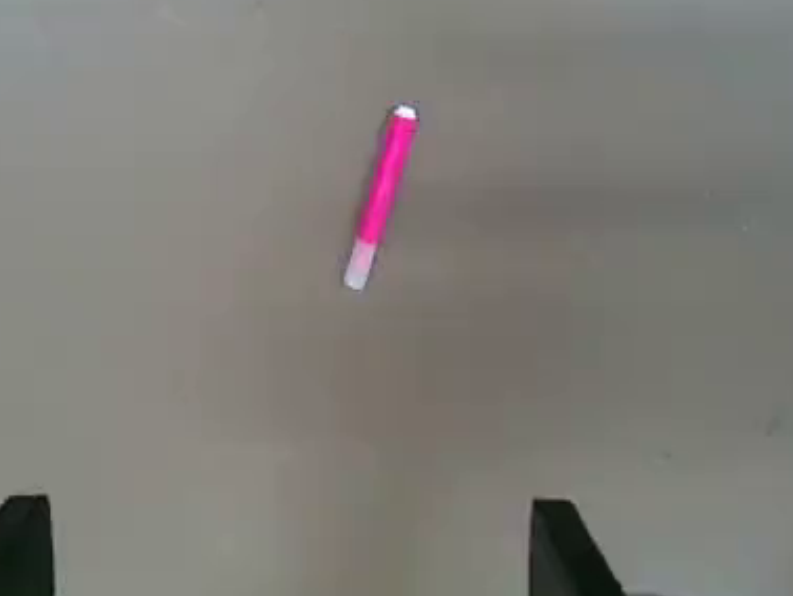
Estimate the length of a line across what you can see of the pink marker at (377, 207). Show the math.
Real span ~ 13.5 cm
Edges: (355, 290), (406, 106)
Apparent span = sqrt((406 - 355)**2 + (290 - 106)**2) = 191 px
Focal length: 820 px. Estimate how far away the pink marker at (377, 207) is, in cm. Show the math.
Distance from the camera = focal length * real span / apparent span = 820 * 13.5 / 191 = 58.0 cm
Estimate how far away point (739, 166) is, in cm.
57.9
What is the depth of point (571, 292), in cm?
60.1
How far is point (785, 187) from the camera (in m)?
0.586
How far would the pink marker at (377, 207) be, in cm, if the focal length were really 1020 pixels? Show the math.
Distance from the camera = focal length * real span / apparent span = 1020 * 13.5 / 191 = 72.1 cm
